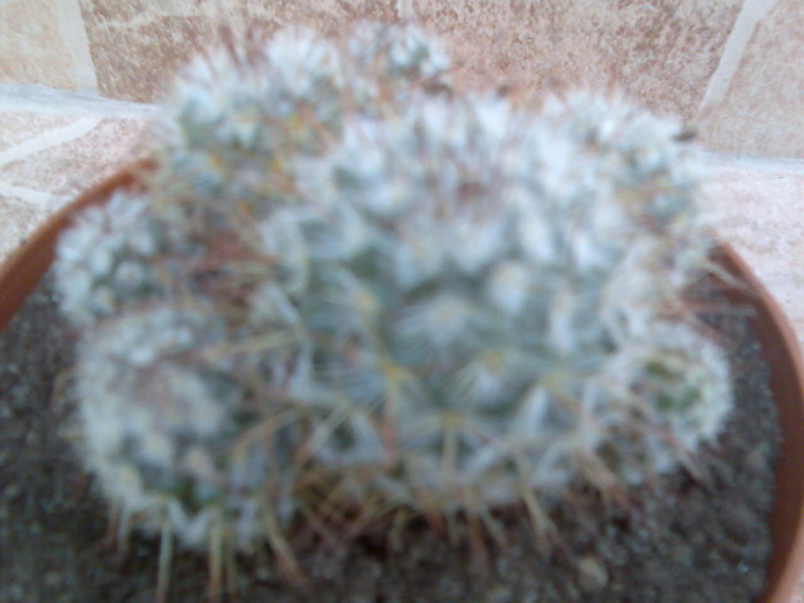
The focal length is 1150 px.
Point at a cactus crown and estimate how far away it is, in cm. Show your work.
Position in the image: (386, 296)
Edges: (78, 324), (703, 269)
Apparent size = √((703 − 78)² + (324 − 269)²) = 627 px
Actual size ≈ 10.0 cm
Distance = focal length × actual size / apparent size = 1150 × 10.0 / 627 = 18.3 cm
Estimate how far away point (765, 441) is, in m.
0.23
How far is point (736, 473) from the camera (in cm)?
22.7
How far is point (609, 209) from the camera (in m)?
0.18
